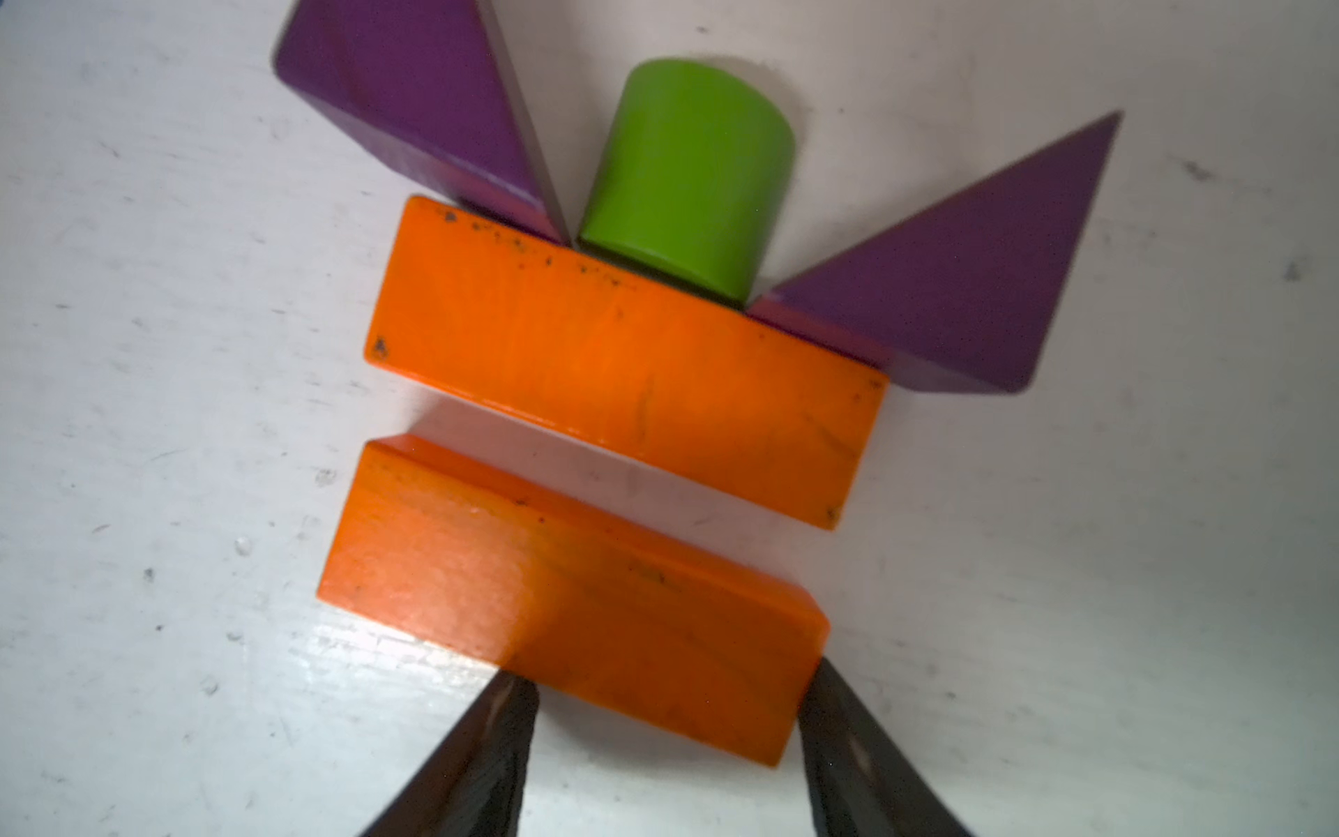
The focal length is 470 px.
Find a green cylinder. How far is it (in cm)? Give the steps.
Location: (689, 167)
Edges: (607, 144), (780, 207)
Span in pixels = sqrt((780 - 607)^2 + (207 - 144)^2) = 184 px
True span ≈ 3.3 cm
Distance from the camera = focal length * true span / span in pixels = 470 * 3.3 / 184 = 8.4 cm
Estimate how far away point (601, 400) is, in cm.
8.2
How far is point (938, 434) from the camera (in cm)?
9.9
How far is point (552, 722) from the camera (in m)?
0.100
